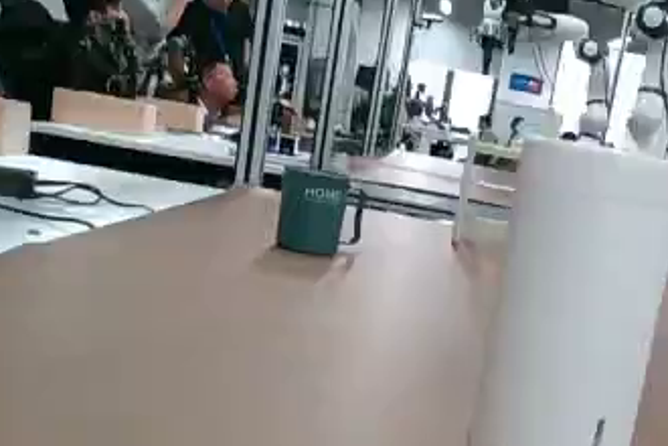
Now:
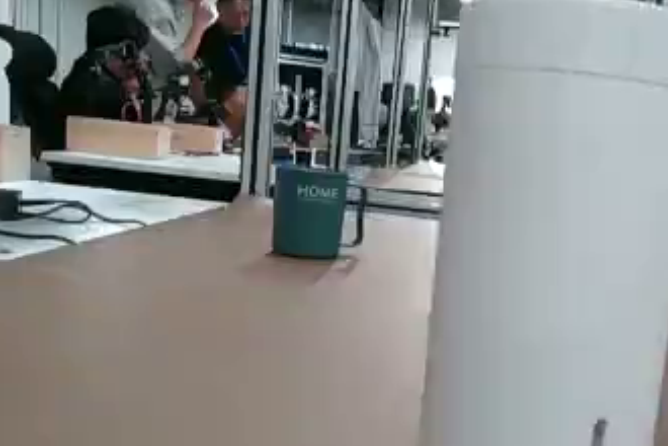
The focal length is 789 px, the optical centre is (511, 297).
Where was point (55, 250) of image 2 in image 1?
[79, 234]
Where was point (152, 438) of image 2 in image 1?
[218, 413]
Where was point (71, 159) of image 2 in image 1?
[57, 131]
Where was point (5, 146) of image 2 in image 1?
[6, 120]
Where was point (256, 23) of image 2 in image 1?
[260, 18]
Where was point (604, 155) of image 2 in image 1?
[615, 251]
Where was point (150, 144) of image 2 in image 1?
[135, 120]
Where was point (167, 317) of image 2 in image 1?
[199, 306]
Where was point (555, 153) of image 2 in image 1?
[584, 248]
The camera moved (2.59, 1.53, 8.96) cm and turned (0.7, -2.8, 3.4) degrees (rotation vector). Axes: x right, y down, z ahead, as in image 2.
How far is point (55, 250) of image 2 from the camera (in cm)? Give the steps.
In image 1: (79, 234)
Lens distortion: small
Without the rotation = (79, 234) rotated by (-0.7, 2.8, -3.4) degrees = (126, 269)
Shift in x = 126 − 55 = 71 px
Pixels from centre = 126 − 511 = -385 px
Depth = (focal length × move right − pixels from centre × move ahead) / shift = (789 × 2.59 − (-385) × 8.96) / 71 = (2043.51 − (-3449.6)) / 71 = 5493.11 / 71 = 77.4 cm
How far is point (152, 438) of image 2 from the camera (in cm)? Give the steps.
In image 1: (218, 413)
Lens distortion: small
Without the rotation = (218, 413) rotated by (-0.7, 2.8, -3.4) degrees = (268, 437)
Shift in x = 268 − 152 = 116 px
Pixels from centre = 268 − 511 = -243 px
Depth = (focal length × move right − pixels from centre × move ahead) / shift = (789 × 2.59 − (-243) × 8.96) / 116 = (2043.51 − (-2177.28)) / 116 = 4220.79 / 116 = 36.4 cm
